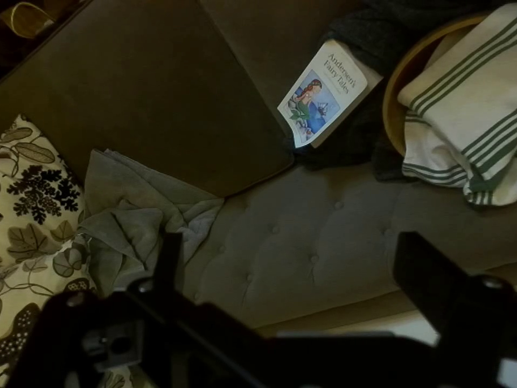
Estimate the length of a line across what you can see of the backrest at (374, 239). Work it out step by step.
True size ≈ 28.5 cm
Edges: (356, 166), (388, 292)
Size in the image = sqrt((388 - 356)^2 + (292 - 166)^2) = 130 px
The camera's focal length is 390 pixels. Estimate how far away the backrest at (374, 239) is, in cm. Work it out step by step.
Distance = focal length * true size / size in the image = 390 * 28.5 / 130 = 85.5 cm
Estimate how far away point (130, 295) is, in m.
0.113
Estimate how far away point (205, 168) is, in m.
1.021
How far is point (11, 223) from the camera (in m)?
0.976
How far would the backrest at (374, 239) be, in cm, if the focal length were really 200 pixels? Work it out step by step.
Distance = focal length * true size / size in the image = 200 * 28.5 / 130 = 43.8 cm
